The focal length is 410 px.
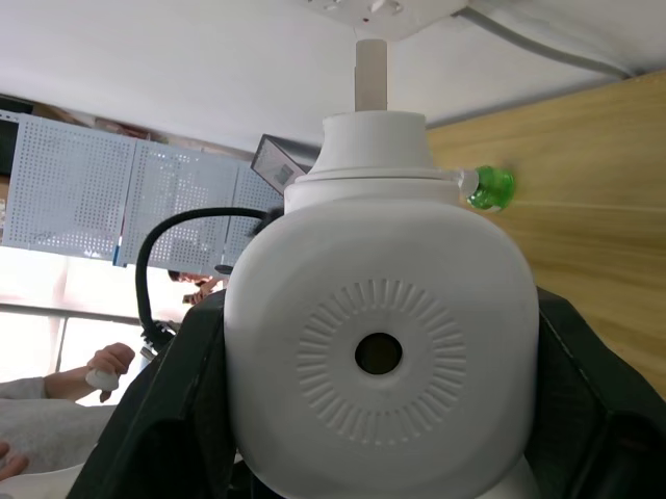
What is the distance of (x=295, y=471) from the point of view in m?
0.07

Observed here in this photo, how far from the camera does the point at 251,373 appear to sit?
71 mm

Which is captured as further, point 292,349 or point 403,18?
point 403,18

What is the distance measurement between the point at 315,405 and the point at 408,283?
0.03m

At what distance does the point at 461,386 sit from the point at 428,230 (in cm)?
2.8

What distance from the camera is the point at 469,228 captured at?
0.07 meters

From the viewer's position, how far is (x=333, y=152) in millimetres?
79

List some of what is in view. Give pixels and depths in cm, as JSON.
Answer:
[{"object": "white shell", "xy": [379, 360], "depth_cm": 7.4}]

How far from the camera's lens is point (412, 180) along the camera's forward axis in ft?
0.24

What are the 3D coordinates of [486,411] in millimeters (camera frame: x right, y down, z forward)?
(27, 28, 70)

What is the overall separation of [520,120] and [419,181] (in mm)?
434

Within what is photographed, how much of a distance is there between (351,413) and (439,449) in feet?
0.06

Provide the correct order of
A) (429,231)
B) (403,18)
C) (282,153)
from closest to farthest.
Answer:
(429,231) → (403,18) → (282,153)

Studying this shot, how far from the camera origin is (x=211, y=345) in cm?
6.9

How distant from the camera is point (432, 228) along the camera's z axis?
6.9 cm

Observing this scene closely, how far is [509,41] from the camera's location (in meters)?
0.30

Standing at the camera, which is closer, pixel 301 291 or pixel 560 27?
pixel 301 291

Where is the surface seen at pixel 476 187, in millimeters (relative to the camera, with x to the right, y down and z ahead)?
(145, -63, 409)
